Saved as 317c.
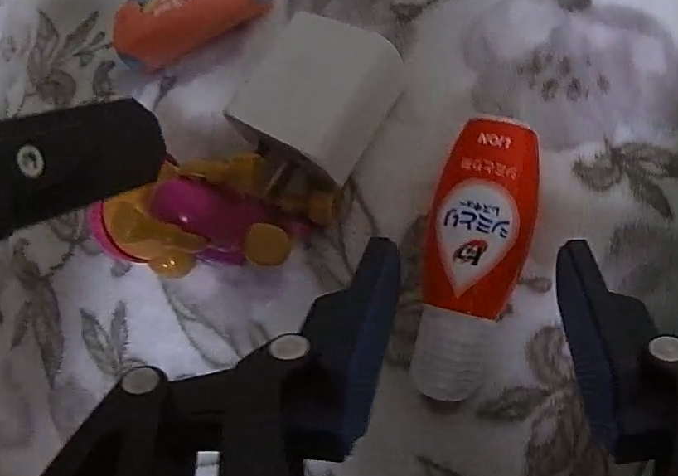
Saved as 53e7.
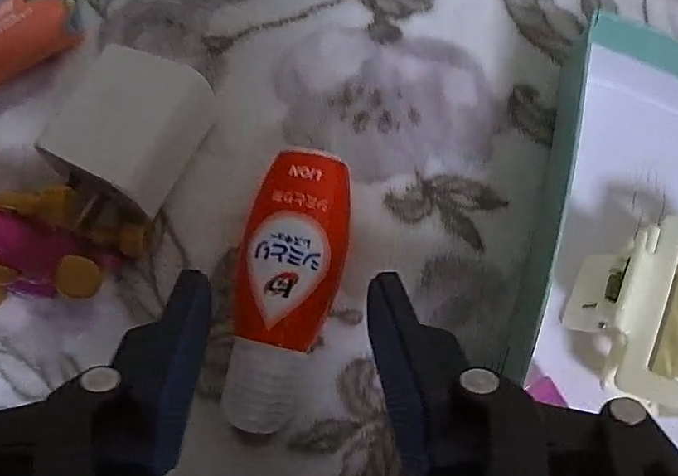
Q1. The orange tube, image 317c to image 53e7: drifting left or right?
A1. left

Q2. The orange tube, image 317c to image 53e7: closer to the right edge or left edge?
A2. left edge

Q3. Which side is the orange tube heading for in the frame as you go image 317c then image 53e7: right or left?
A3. left

